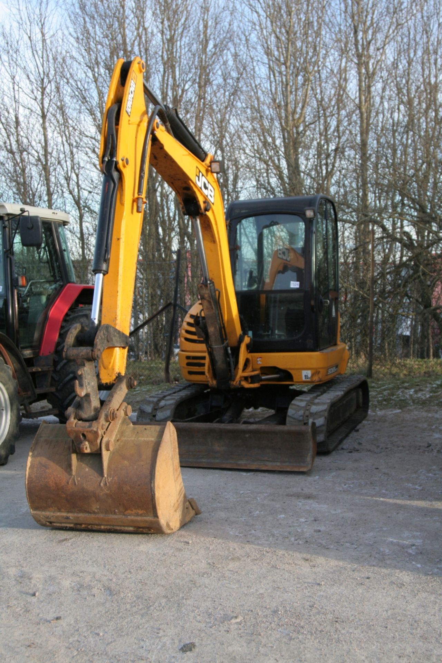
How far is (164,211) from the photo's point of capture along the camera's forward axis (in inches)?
700

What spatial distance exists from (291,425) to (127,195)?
2.73 metres

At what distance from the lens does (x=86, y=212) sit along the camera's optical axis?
18297 millimetres

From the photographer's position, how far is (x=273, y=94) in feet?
56.0

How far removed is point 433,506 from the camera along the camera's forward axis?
187 inches

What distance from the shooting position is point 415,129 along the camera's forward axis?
573 inches

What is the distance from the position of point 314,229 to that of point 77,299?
318 cm

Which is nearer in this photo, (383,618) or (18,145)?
(383,618)

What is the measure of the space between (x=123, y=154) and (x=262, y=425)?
2.68 m

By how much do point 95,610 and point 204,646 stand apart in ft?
2.15

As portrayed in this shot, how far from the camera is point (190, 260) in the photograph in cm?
1302

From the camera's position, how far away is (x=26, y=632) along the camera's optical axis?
2.97 m

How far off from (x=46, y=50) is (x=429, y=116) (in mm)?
10597

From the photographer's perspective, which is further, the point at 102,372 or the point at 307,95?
the point at 307,95

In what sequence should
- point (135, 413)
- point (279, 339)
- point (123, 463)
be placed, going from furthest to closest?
point (135, 413) → point (279, 339) → point (123, 463)

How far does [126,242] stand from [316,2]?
14.8 meters

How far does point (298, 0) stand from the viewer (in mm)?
16891

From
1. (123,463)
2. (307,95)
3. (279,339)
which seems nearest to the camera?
(123,463)

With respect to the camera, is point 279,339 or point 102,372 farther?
point 279,339

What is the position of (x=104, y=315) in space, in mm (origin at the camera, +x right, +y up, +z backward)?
(-799, 112, -4477)

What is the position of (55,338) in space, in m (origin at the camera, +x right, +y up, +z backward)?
(-1.94, -0.08, -7.70)

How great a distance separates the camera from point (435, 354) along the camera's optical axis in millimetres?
13398

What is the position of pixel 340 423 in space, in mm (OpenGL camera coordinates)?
(1353, -1037, -7402)
